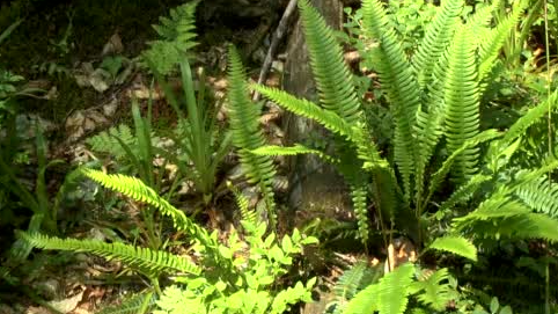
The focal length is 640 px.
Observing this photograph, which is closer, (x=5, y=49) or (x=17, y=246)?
(x=17, y=246)

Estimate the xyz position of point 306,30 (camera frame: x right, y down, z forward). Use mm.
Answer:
(108, -503, 2537)

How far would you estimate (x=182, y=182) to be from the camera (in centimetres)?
302

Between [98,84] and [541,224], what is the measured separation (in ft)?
7.98

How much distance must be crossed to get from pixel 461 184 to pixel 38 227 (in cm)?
180

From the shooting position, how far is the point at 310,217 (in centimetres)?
269

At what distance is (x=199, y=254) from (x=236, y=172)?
1.51 feet

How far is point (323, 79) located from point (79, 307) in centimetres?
143

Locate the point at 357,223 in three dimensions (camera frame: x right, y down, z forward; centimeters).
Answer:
(33, 28, 269)

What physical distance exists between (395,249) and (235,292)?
70 centimetres

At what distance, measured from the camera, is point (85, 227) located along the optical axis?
9.81 ft

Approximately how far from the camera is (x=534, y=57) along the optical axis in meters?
3.26

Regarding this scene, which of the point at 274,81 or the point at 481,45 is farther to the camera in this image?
the point at 274,81

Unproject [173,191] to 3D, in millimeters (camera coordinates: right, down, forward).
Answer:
(-484, 159, 2952)

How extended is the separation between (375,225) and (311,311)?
0.48 m

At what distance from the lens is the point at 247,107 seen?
2647mm

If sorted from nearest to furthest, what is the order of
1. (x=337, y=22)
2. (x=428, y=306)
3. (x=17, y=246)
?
(x=428, y=306), (x=17, y=246), (x=337, y=22)

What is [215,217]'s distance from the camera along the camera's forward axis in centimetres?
300

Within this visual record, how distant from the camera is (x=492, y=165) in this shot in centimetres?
238

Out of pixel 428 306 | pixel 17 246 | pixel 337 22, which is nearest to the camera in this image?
pixel 428 306

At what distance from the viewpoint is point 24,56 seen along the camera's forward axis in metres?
3.66

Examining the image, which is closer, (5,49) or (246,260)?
(246,260)

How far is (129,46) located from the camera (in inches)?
145
